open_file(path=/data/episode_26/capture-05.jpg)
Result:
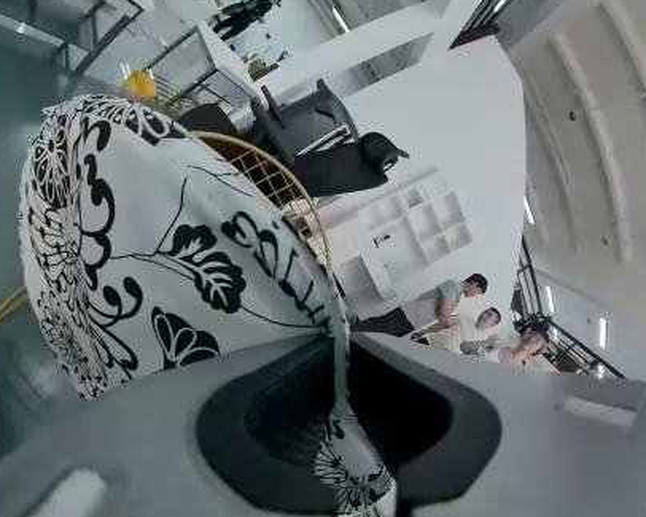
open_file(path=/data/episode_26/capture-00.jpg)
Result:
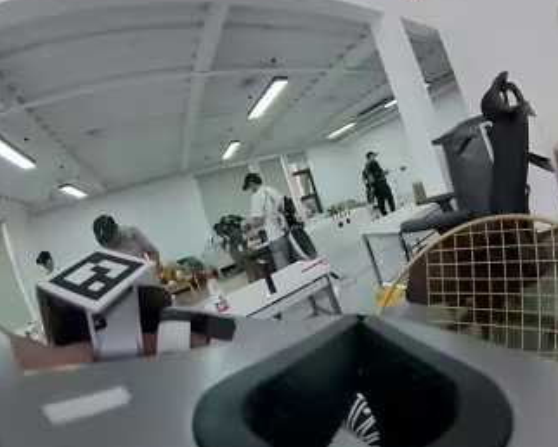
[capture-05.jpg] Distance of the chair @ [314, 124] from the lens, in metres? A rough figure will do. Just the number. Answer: 1.4
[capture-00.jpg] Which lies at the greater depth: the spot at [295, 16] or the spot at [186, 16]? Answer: spot at [295, 16]
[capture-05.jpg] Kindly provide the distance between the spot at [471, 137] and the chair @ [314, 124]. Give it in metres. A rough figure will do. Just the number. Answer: 2.2
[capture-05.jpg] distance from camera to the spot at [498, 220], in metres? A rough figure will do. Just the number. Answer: 2.6
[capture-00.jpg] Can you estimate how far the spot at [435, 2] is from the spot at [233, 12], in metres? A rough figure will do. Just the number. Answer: 2.2
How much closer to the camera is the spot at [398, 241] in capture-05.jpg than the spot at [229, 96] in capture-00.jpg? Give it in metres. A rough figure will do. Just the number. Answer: 0.8
